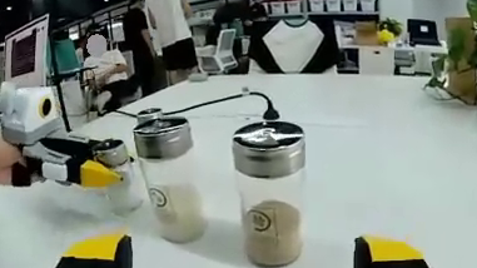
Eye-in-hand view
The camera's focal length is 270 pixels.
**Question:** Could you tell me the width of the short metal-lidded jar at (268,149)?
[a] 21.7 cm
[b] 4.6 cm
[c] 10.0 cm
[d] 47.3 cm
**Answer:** b

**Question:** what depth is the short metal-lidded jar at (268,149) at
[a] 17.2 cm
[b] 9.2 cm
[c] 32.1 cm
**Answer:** a

